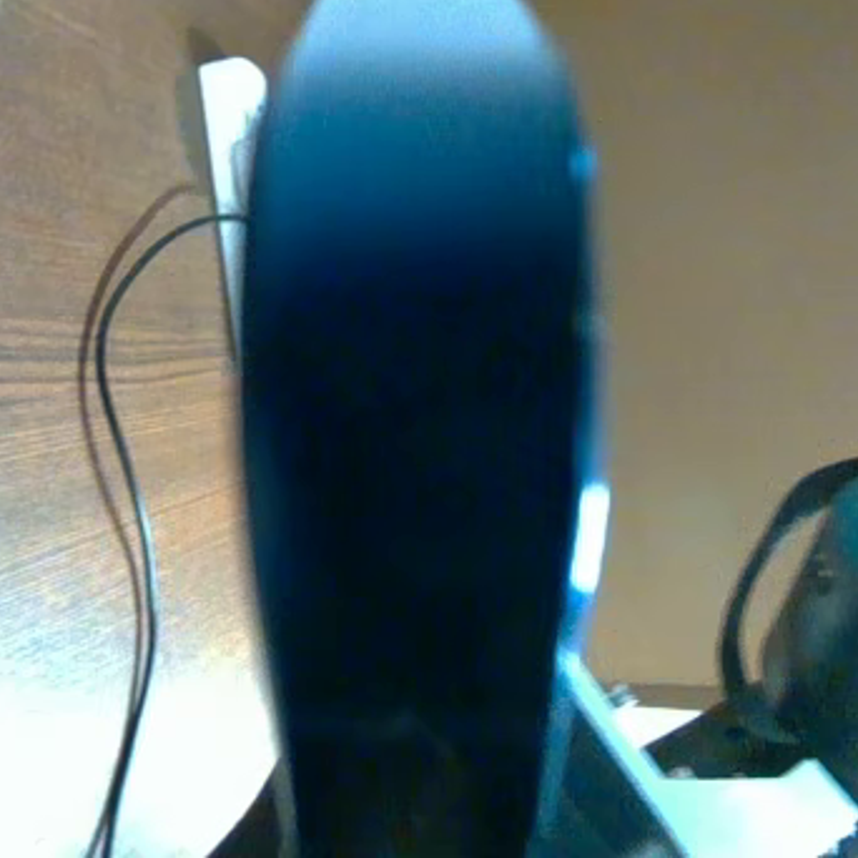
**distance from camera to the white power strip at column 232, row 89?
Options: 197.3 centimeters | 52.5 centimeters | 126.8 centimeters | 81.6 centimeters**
52.5 centimeters

